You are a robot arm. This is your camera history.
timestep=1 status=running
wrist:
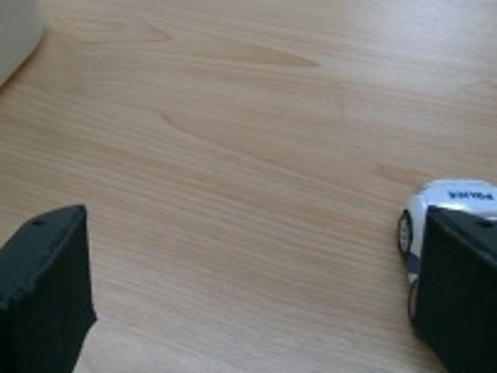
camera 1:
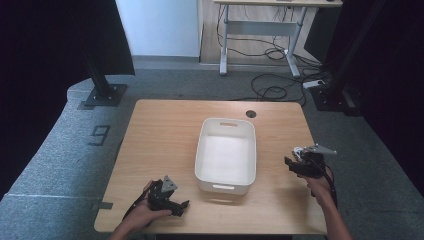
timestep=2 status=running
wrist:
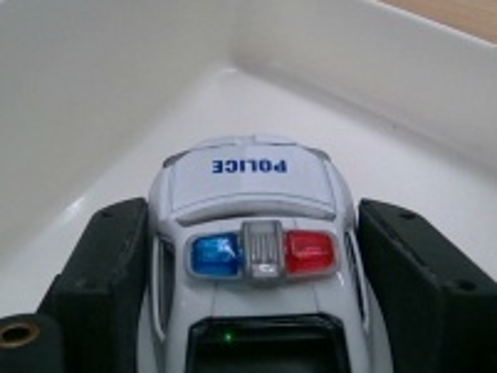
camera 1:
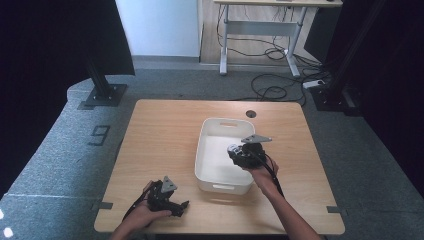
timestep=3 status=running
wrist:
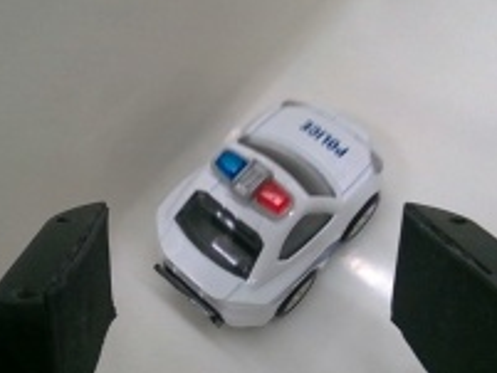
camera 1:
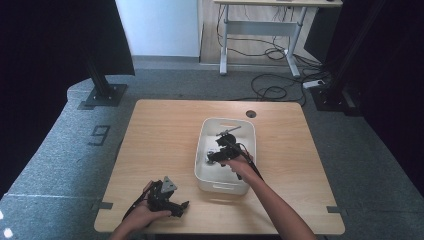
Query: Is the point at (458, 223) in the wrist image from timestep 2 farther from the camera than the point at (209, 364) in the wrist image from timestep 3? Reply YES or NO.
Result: YES
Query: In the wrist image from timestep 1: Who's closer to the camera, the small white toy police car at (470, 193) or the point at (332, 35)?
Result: the small white toy police car at (470, 193)
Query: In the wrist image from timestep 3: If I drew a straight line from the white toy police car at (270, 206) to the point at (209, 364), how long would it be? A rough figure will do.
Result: 2 in
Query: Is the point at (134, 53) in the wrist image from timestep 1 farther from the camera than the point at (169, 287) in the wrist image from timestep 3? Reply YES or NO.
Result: YES
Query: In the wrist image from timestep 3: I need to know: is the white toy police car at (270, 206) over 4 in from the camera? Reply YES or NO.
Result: YES
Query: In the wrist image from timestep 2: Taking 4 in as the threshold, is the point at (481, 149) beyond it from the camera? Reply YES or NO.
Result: YES
